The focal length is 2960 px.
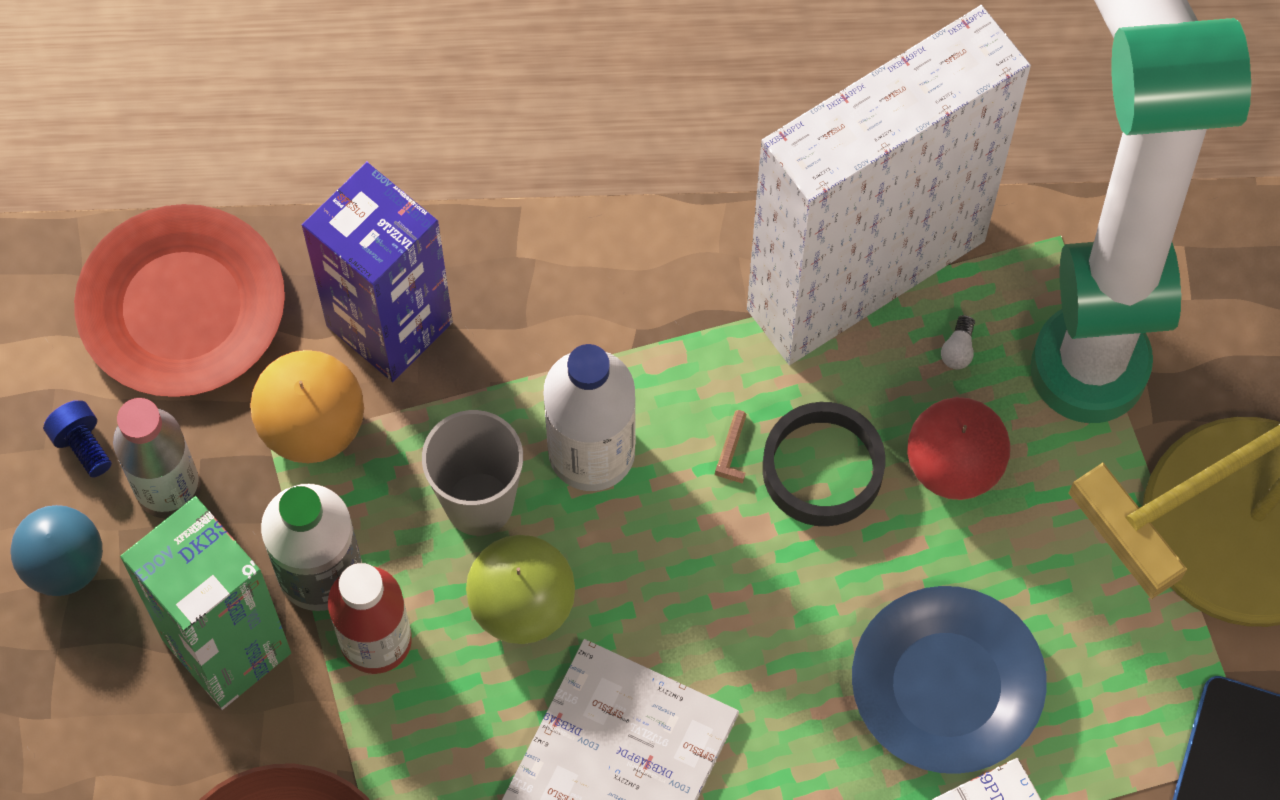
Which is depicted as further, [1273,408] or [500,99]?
[500,99]

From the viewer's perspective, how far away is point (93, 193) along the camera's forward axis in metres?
3.046

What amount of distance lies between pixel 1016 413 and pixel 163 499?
646mm

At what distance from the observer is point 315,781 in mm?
2112

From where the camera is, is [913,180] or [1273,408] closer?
[913,180]

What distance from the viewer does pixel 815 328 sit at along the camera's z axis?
2.237m

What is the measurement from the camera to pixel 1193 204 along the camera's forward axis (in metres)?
2.327

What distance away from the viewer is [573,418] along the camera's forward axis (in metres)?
2.119

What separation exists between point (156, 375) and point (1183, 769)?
822 mm

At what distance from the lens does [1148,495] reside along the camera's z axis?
221.9cm

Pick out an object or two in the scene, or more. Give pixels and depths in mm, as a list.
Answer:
- cup [474,469]: 2230 mm

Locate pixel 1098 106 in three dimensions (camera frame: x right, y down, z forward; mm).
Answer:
(477, -305, 3085)

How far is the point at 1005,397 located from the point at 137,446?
2.152 feet

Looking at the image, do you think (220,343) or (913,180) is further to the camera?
(220,343)

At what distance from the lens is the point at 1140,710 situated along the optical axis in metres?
2.174

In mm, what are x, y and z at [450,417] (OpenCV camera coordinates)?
(-138, 13, 2152)

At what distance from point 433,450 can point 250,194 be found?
953 millimetres

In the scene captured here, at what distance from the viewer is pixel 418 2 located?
10.266 ft
